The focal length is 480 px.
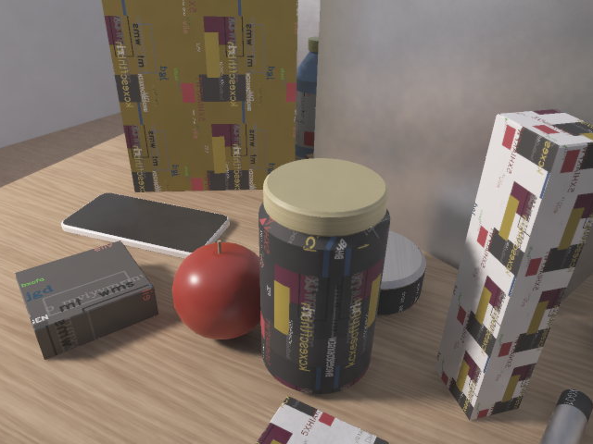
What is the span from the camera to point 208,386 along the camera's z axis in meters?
0.32

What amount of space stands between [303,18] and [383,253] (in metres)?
0.83

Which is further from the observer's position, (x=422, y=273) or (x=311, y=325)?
(x=422, y=273)

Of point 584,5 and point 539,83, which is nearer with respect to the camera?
point 584,5

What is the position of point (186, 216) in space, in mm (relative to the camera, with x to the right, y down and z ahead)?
(-112, -5, 491)

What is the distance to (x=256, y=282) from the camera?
0.33 meters

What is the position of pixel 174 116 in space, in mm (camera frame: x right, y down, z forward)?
(-128, -111, 508)

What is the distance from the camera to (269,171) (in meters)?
0.55

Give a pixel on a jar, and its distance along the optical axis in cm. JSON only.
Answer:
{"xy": [321, 271], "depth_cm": 26.0}

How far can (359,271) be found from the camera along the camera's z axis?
0.27 meters

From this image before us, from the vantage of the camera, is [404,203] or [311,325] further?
[404,203]

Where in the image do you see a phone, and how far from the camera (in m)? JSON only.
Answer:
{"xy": [146, 224], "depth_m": 0.478}

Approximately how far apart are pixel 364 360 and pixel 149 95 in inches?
13.55

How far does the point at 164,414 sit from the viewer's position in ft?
0.99

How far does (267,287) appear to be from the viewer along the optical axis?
289 millimetres

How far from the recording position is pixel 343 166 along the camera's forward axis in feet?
0.96

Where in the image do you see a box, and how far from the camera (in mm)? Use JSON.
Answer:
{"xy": [521, 252], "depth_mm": 238}

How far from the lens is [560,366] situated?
34.3 cm

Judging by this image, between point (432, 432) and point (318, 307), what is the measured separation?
110mm
